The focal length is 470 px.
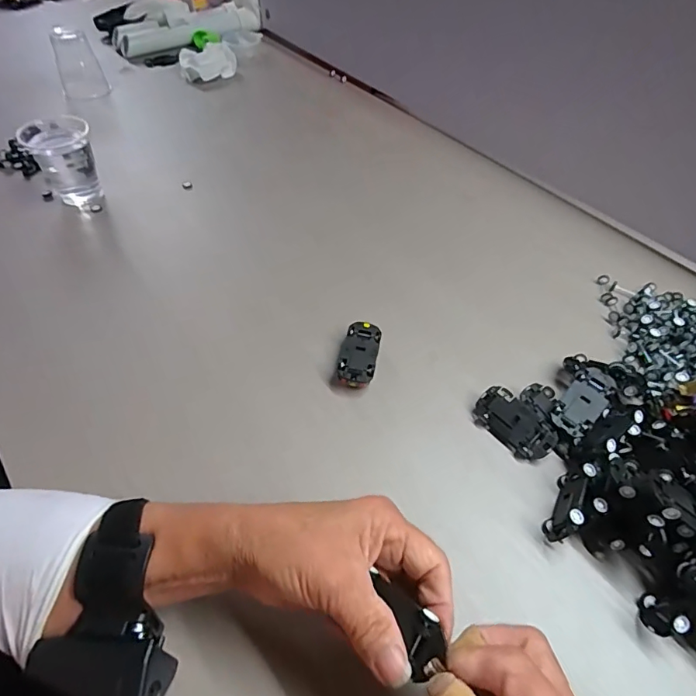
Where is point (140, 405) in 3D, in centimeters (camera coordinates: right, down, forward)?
(-19.7, 5.5, 45.5)

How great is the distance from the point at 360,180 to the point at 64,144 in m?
0.364

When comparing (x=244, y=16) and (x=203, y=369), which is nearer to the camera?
(x=203, y=369)

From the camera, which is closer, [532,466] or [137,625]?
[137,625]

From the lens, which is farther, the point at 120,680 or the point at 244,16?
the point at 244,16

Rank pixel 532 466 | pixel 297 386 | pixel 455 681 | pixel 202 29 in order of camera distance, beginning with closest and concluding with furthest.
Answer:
pixel 455 681 < pixel 532 466 < pixel 297 386 < pixel 202 29

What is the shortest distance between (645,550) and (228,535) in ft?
0.854

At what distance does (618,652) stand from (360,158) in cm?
62.1

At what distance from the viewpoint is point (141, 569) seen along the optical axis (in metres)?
0.249

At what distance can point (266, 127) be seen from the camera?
2.261ft

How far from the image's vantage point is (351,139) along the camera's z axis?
67.9 cm

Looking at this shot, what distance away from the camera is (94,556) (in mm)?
250

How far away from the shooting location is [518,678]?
7.69 inches

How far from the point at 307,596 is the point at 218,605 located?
0.094 m

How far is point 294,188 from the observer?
0.658 metres

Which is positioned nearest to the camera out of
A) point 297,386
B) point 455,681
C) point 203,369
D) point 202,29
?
point 455,681

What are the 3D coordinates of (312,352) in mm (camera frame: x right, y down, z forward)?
(-31, 4, 417)

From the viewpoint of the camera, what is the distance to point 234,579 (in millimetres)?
252

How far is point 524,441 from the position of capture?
14.11 inches

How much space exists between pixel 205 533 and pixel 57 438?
0.838 ft

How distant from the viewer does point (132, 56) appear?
75.5 cm

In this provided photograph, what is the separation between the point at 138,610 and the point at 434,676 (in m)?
0.157

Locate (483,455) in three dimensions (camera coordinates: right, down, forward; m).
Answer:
(0.105, 0.083, 0.362)
